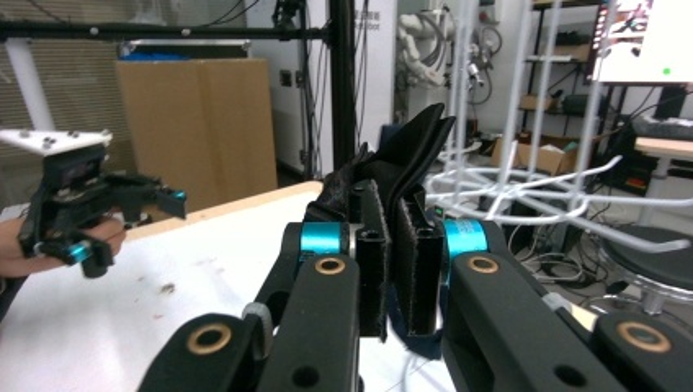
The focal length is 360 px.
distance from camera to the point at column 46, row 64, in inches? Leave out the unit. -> 95.5
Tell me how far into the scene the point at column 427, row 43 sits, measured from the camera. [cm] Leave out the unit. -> 299.5
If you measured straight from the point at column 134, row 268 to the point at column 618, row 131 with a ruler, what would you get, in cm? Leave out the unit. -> 290.4
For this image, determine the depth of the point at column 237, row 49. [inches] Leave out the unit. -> 84.4
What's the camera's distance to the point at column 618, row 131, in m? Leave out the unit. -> 2.390
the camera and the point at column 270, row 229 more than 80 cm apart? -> No
